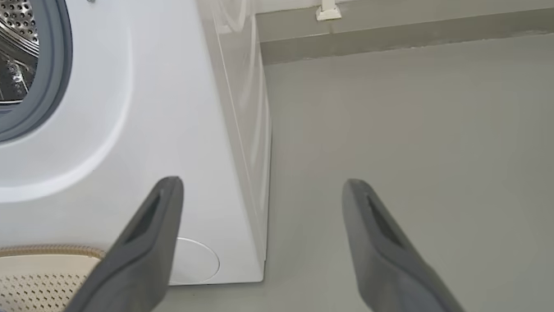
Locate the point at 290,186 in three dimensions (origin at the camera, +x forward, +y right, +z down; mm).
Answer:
(749, 21, 55)

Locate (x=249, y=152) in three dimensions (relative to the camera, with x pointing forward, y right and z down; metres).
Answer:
(0.515, -0.036, -0.005)

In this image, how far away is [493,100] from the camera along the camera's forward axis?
88.1 centimetres

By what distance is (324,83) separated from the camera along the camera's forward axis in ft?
3.380

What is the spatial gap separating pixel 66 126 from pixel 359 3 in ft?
3.335

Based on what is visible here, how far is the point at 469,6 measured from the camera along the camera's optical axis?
110.1 cm

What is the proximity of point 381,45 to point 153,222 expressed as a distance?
1115 millimetres

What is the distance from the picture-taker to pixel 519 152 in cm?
75.0

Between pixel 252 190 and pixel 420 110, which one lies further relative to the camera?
pixel 420 110

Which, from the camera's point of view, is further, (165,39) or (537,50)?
(537,50)

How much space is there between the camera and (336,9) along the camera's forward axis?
1153 mm

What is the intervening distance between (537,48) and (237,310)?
0.960m

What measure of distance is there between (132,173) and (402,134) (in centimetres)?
56.5

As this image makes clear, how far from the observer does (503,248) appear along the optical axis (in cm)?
60.4

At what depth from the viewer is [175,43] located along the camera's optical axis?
35.3 cm

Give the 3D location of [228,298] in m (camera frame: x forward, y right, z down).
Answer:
(0.594, -0.071, 0.202)

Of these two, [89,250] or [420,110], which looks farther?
[420,110]

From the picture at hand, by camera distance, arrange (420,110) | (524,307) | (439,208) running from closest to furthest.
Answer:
(524,307)
(439,208)
(420,110)

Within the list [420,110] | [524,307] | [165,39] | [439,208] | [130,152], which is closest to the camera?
[165,39]

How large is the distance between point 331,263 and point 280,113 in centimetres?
42.0

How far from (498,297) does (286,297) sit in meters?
0.271

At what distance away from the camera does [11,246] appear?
54.5cm

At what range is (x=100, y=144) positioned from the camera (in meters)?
0.445
